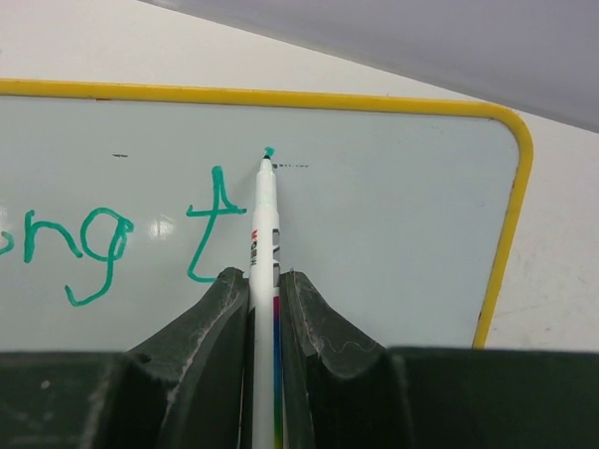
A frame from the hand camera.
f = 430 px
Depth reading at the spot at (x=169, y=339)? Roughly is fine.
The z-distance from the camera to the spot at (x=169, y=339) is 8 cm.
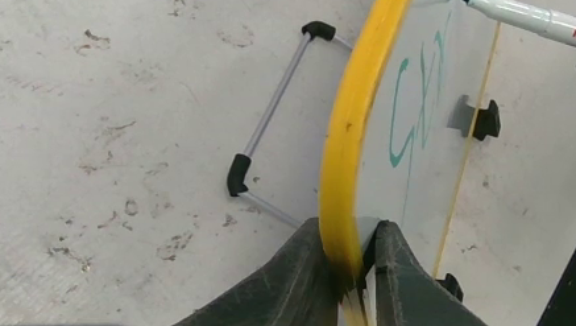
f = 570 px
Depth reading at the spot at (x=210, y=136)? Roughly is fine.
The z-distance from the camera to the spot at (x=210, y=136) is 37 cm.
